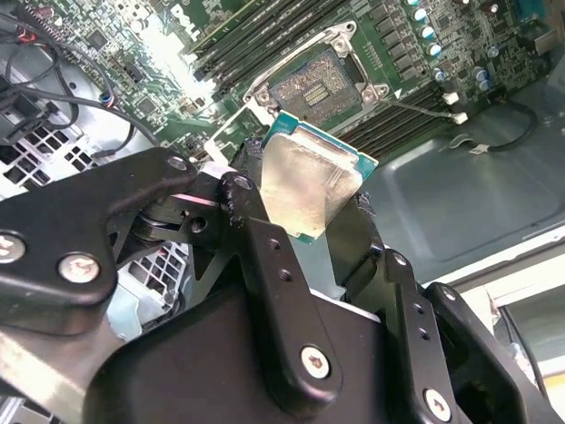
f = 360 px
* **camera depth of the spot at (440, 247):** 23 cm
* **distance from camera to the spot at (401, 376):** 7 cm
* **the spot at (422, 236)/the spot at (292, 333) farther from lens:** the spot at (422, 236)
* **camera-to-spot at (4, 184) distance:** 25 cm
